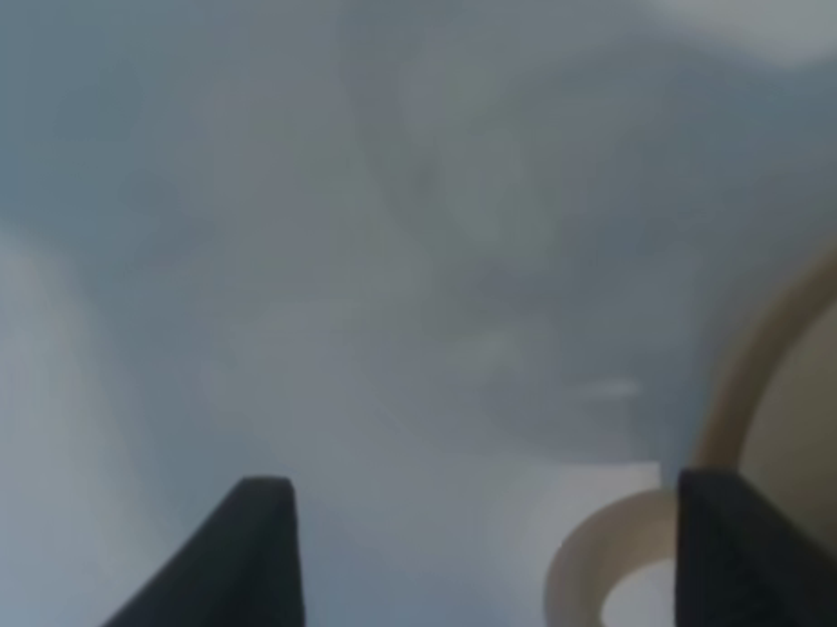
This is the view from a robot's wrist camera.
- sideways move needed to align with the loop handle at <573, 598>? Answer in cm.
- Just about 1.9cm right.
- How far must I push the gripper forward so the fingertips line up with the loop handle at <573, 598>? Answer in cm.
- I'd say 6.3cm.
